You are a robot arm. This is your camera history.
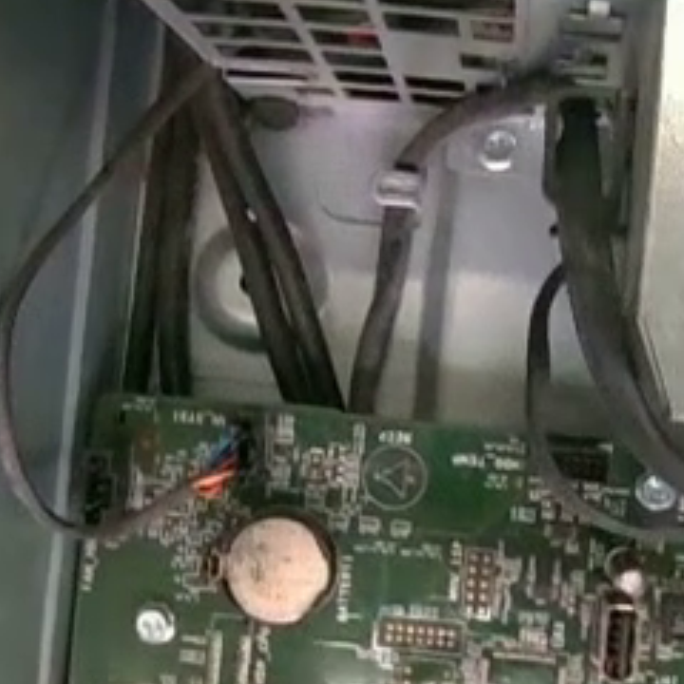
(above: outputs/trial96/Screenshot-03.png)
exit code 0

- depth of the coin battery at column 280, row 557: 21.3 centimetres
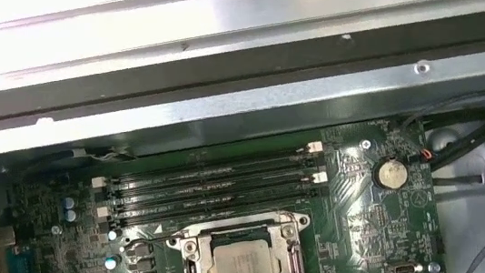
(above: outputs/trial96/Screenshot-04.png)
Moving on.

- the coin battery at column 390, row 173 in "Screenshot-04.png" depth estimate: 25.0 centimetres
